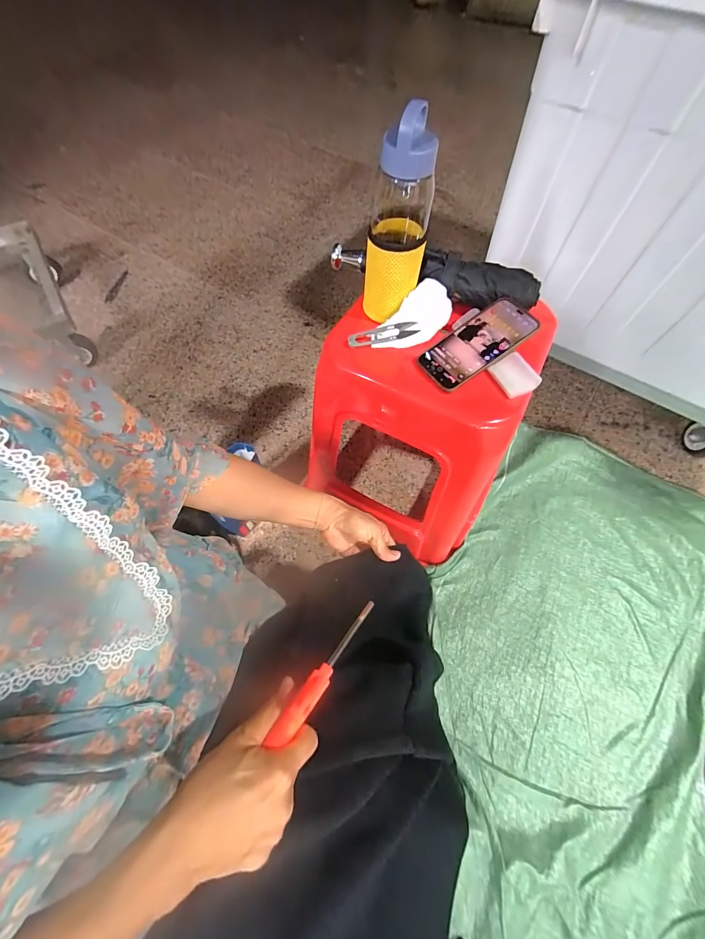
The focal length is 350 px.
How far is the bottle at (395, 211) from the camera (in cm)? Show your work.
Opposite edges: (419, 99), (382, 323)
Actual size across the view ≈ 30.0 cm
Apparent size = √((419 - 382)² + (323 - 99)²) = 227 px
Depth = focal length · actual size / apparent size = 350 · 30.0 / 227 = 46.3 cm
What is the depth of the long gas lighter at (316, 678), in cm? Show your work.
Opposite edges: (370, 601), (271, 749)
Actual size across the view ≈ 17.4 cm
Apparent size = √((370 - 271)² + (749 - 601)²) = 178 px
Depth = focal length · actual size / apparent size = 350 · 17.4 / 178 = 34.2 cm
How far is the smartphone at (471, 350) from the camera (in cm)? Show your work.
Opposite edges: (435, 383), (518, 307)
Actual size across the view ≈ 15.9 cm
Apparent size = √((518 - 435)² + (383 - 307)²) = 113 px
Depth = focal length · actual size / apparent size = 350 · 15.9 / 113 = 49.2 cm
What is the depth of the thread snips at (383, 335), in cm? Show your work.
Opposite edges: (348, 346), (418, 324)
Actual size across the view ≈ 10.8 cm
Apparent size = √((418 - 348)² + (346 - 324)²) = 73 px
Depth = focal length · actual size / apparent size = 350 · 10.8 / 73 = 51.8 cm
